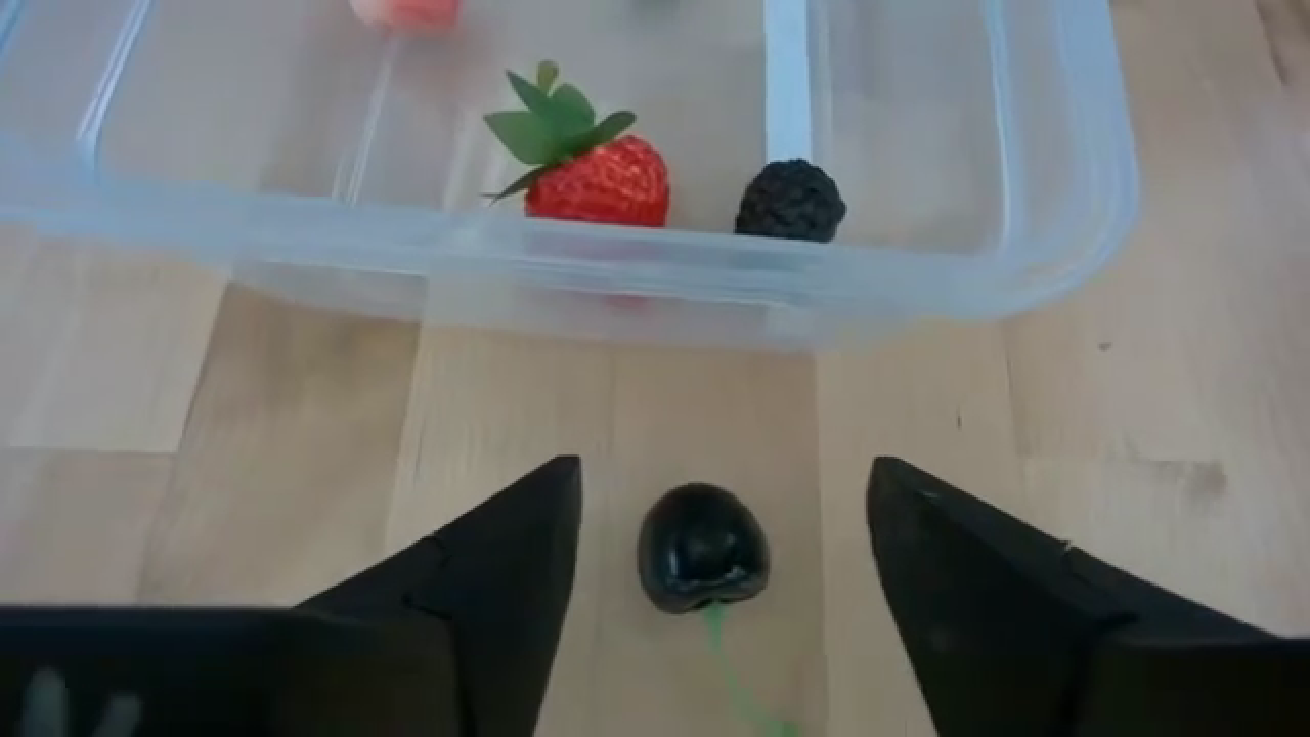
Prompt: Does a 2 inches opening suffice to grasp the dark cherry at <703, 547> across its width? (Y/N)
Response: Y.

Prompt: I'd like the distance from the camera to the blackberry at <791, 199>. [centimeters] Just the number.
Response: 14.2

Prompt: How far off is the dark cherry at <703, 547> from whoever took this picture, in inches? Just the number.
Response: 4.9

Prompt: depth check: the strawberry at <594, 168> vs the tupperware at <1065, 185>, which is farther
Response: strawberry

